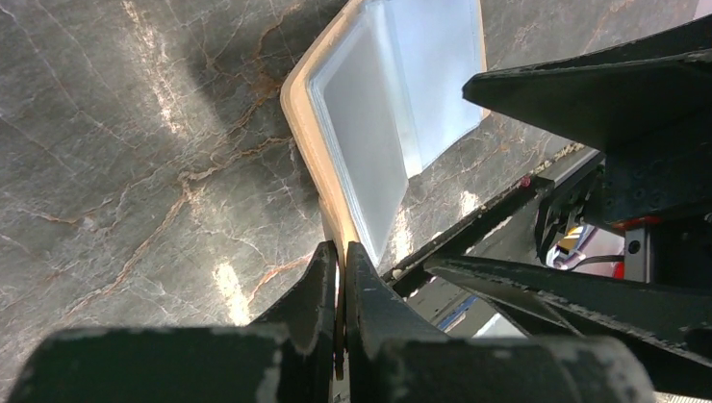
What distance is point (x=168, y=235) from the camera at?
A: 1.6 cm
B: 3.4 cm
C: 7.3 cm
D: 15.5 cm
D
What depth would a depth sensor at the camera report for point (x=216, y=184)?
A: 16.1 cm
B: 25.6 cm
A
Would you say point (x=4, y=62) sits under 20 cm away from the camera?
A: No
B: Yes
B
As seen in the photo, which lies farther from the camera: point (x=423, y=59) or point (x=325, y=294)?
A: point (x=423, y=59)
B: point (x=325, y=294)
A
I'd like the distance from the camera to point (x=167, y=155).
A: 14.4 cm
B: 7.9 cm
A
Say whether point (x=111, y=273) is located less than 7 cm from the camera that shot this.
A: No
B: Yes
A
